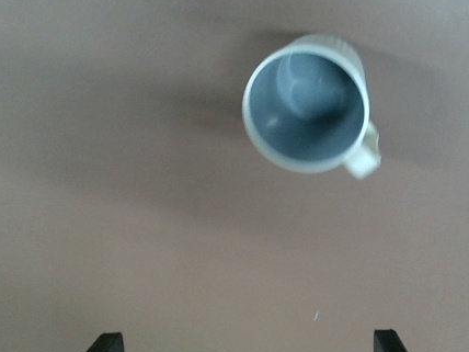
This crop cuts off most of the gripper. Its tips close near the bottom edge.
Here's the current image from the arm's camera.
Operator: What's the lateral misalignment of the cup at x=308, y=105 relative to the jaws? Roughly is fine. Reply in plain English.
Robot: Should be 4 cm to the right.
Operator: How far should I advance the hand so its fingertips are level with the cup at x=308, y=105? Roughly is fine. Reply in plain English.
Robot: It's 21 cm.
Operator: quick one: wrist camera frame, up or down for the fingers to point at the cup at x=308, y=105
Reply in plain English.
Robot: Up, in the camera frame.
